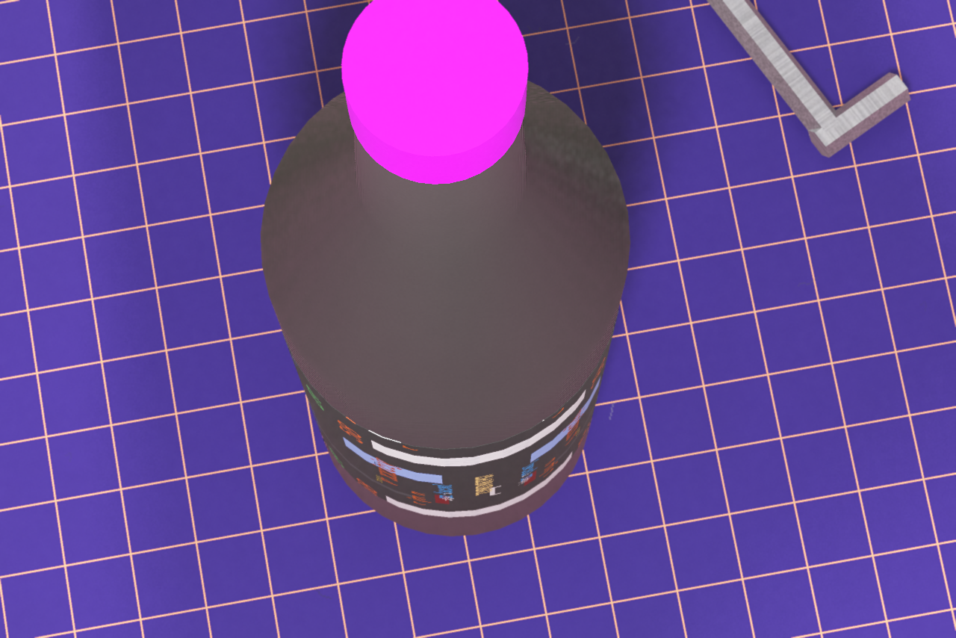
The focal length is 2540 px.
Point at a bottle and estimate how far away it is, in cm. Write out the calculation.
Position in the image: (447, 269)
Edge pixels: (262, 218), (619, 305)
Span in the image = √((619 − 262)² + (305 − 218)²) = 367 px
True span ≈ 7.5 cm
Distance from the camera = focal length × true span / span in the image = 2540 × 7.5 / 367 = 51.9 cm
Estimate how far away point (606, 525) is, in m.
0.697
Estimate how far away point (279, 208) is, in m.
0.513
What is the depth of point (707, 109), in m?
0.722
